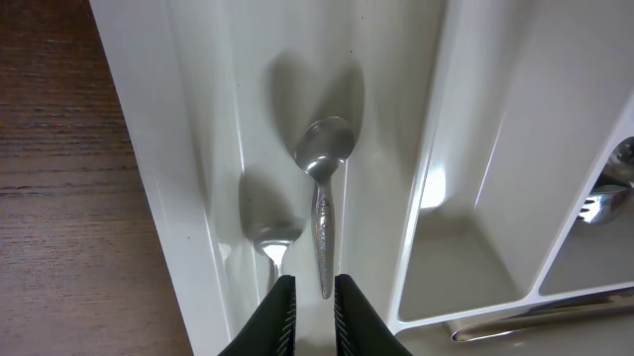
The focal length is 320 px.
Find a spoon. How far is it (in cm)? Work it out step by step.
Pixel: (273, 237)
Endpoints: (252, 238), (284, 253)
Size in the image = sqrt((284 - 252)^2 + (253 - 238)^2) = 35 px
Physical size ≈ 2.0 cm
Distance from the camera = focal length * physical size / size in the image = 320 * 2.0 / 35 = 18.3 cm
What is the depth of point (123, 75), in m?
0.08
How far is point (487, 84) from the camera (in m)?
0.15
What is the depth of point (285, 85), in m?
0.14
